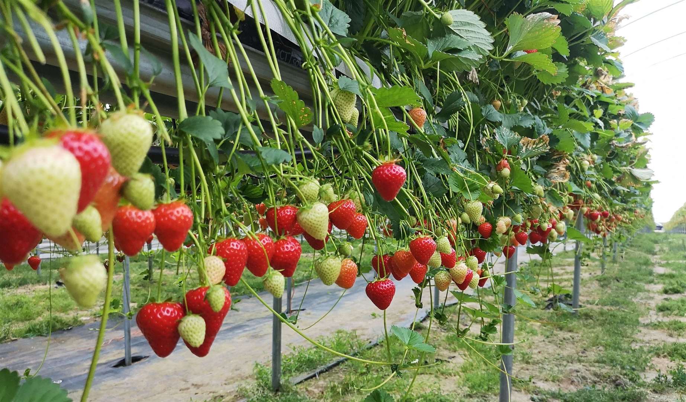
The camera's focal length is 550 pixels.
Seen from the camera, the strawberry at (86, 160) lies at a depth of 25.6 centimetres.
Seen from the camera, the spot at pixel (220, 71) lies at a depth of 41.8 centimetres.
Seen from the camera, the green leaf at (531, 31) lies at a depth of 97.0 centimetres.
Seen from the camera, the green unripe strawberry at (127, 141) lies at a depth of 27.5 centimetres.
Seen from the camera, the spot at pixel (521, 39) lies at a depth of 99.8 centimetres.
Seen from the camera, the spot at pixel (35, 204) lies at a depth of 23.6 centimetres.
